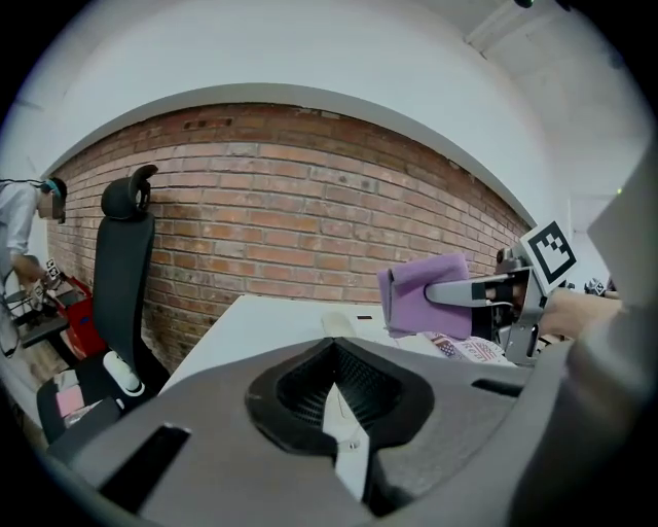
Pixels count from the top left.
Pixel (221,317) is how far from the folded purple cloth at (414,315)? 44.6 cm.
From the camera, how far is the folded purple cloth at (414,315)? 19.1 cm.
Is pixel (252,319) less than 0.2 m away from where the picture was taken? No.
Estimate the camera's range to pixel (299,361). 6.9 cm.
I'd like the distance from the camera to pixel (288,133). 44.1 cm.
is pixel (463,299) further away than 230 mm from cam No.
